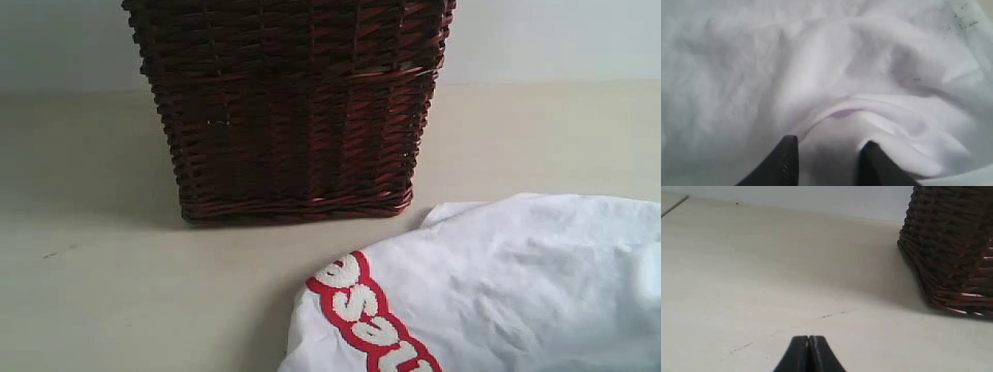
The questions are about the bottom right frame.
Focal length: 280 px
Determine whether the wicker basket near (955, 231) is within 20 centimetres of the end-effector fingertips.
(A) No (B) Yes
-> (A) No
